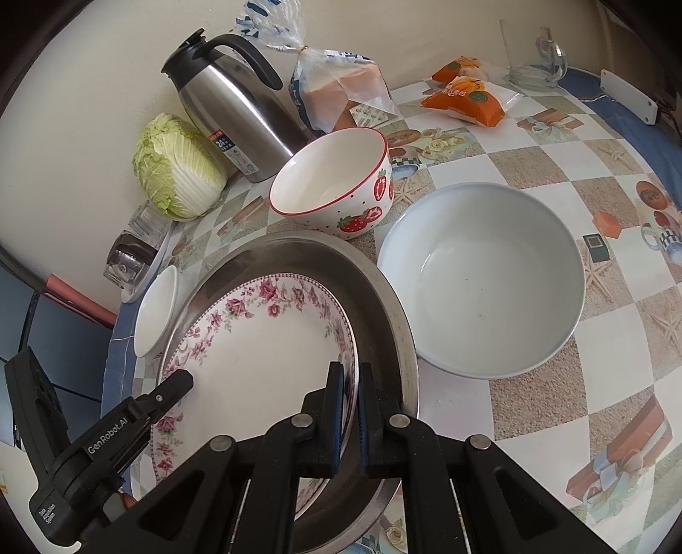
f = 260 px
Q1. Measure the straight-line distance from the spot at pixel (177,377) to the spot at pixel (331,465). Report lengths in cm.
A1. 16.4 centimetres.

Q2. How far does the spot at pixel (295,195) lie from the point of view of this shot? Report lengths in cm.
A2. 23.8 centimetres.

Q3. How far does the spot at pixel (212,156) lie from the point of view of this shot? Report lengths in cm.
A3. 36.7 centimetres.

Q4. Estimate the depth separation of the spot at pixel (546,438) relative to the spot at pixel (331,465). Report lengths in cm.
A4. 4.1 centimetres.

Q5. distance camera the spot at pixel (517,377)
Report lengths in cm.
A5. 13.0 centimetres.

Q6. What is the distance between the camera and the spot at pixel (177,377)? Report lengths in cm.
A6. 16.7 centimetres.

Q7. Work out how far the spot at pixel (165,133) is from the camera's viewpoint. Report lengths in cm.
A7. 27.3 centimetres.

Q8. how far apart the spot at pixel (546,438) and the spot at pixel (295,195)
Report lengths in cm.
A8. 28.3 centimetres.

